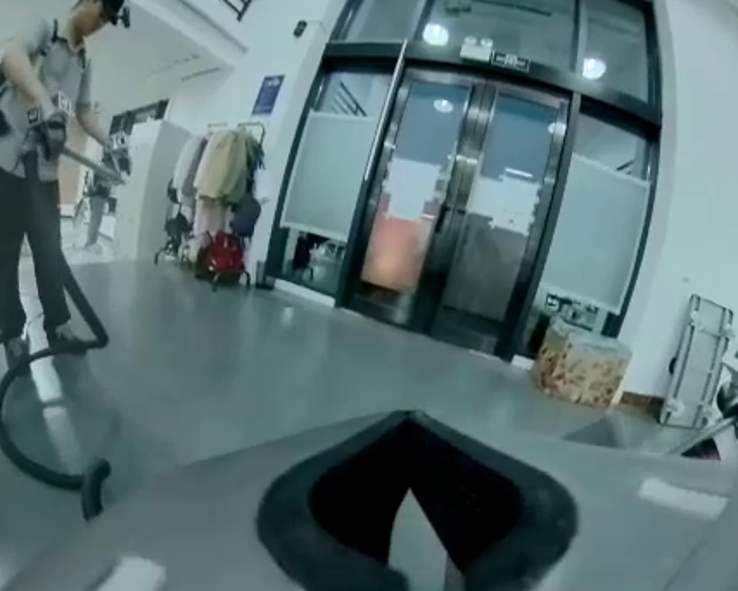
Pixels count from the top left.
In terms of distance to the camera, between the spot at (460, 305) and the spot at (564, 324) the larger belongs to the spot at (460, 305).
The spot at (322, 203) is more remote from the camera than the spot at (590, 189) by eighty-six centimetres.
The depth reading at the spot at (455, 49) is one hundred sixty-five centimetres.
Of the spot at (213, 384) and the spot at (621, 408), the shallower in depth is the spot at (213, 384).
